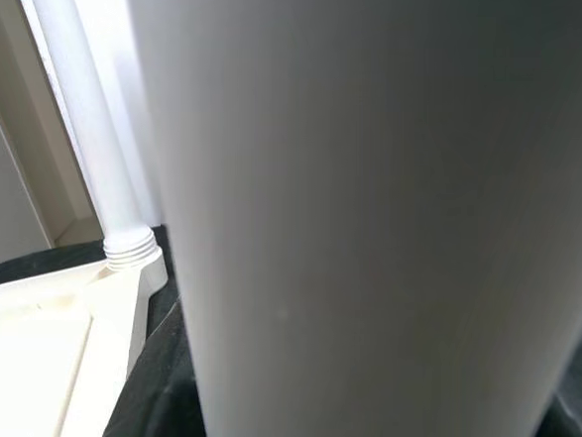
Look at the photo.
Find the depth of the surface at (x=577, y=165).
approx. 4.5 cm
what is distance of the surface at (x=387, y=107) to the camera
approx. 4.4 cm
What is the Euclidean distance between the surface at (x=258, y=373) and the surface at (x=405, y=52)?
approx. 4.8 cm
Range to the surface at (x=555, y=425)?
approx. 6.1 cm
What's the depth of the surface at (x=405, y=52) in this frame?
approx. 4.2 cm
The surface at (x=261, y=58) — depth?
approx. 4.5 cm
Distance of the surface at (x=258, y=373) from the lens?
approx. 6.1 cm
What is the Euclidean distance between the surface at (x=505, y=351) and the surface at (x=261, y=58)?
approx. 5.1 cm
